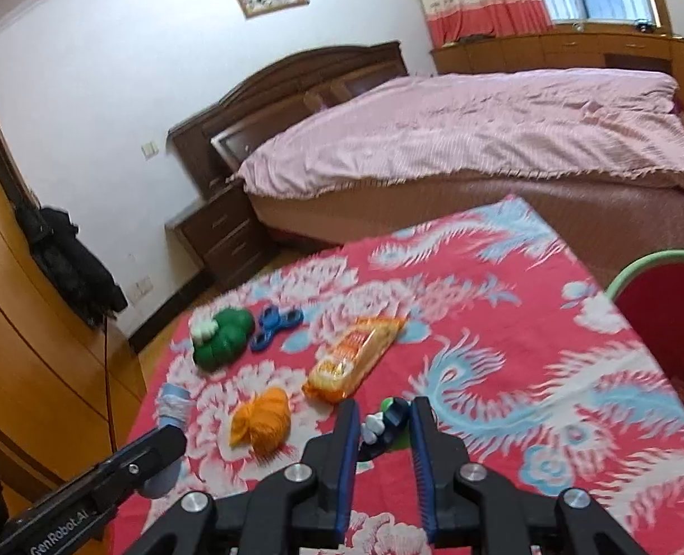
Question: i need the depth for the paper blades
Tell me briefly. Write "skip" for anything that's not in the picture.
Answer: skip

Question: How far away from the viewer does the orange-yellow plastic snack wrapper sit? Tell me briefly. Write "skip" for anything that's not in the picture.
Answer: Its depth is about 0.3 metres.

Question: Report the depth value at the spot at (237, 240). Tell me briefly.
Answer: Somewhere near 1.8 metres.

